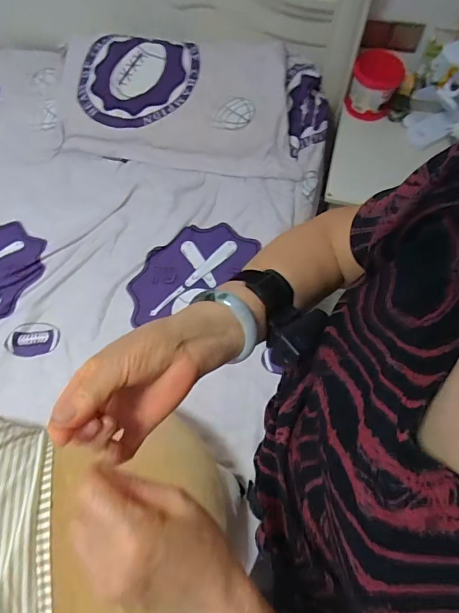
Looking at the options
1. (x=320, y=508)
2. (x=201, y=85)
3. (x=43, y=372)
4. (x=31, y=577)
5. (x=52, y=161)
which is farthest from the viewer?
(x=52, y=161)

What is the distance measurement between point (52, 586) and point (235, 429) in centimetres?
40.8

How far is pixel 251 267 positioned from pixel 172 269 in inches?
26.29

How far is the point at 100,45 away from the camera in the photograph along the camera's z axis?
1197 millimetres

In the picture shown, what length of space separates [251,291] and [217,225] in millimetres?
730

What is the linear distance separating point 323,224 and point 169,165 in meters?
0.805

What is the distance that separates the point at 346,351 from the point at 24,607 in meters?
0.630

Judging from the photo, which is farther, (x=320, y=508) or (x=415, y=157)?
(x=415, y=157)

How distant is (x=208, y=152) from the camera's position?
1.131 metres

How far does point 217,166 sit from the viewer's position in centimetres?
114.0

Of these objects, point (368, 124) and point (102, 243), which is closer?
point (102, 243)

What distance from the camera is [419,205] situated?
0.311 metres

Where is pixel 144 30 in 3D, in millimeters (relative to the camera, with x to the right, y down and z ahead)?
(-262, -854, 1302)

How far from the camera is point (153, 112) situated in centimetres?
113.5

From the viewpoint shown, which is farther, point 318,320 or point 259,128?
point 259,128

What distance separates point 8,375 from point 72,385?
2.324 ft

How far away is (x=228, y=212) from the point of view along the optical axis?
1094 mm

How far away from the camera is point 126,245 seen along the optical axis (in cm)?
109.0

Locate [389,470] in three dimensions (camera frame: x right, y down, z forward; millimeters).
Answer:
(100, 103, 270)

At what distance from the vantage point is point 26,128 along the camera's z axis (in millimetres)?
1191

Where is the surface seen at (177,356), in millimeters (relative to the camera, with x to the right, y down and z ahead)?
(-40, 38, 330)

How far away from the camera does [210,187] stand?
3.699ft

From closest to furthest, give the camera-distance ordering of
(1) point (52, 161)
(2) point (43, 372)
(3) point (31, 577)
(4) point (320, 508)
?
(4) point (320, 508) < (3) point (31, 577) < (2) point (43, 372) < (1) point (52, 161)
